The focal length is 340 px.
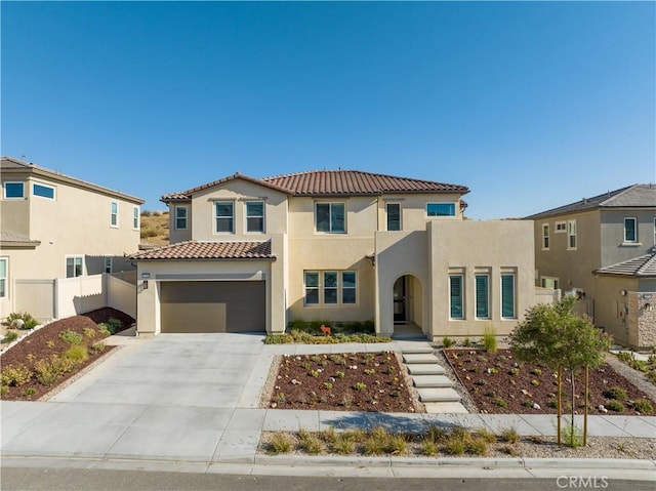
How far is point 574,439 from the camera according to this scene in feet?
23.2

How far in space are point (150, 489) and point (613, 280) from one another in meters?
19.3

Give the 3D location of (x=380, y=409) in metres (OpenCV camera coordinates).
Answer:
(1.35, 4.21, 8.77)

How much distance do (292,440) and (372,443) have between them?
5.47 feet

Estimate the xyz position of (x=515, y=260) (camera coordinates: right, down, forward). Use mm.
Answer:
(7502, 617, 13711)

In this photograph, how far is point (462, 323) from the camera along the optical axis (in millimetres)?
13555

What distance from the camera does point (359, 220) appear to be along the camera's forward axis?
54.6 ft

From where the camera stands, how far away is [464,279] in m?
13.8

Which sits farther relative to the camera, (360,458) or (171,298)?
(171,298)

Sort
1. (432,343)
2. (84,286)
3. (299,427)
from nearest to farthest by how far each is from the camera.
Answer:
(299,427) → (432,343) → (84,286)

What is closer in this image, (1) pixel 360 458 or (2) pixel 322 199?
(1) pixel 360 458

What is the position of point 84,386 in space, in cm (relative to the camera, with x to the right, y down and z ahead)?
(-690, 401, 969)

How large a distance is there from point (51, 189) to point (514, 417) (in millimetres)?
21566

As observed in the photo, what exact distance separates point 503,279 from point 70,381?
15.4m

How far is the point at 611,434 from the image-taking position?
7660 mm

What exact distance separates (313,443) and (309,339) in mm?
6873

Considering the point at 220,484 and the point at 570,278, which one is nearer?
the point at 220,484

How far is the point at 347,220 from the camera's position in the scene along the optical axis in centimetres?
1666

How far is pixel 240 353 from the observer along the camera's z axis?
1247 centimetres

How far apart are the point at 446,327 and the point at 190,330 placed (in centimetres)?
1081

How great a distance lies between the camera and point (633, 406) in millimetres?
9031

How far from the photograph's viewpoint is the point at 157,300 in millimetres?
14617

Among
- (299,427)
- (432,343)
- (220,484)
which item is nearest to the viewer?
(220,484)
